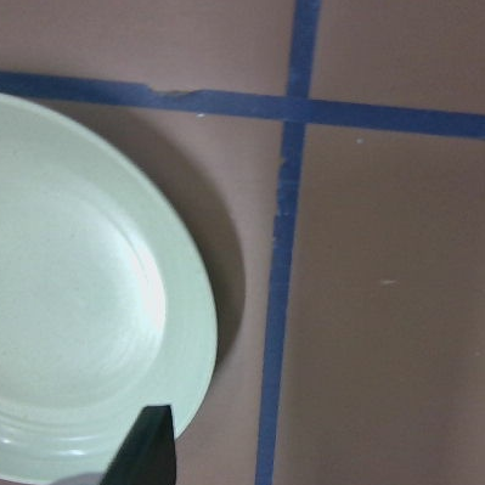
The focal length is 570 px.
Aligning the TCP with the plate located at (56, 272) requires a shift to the left.
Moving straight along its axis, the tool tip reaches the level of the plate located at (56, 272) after 4.2in.
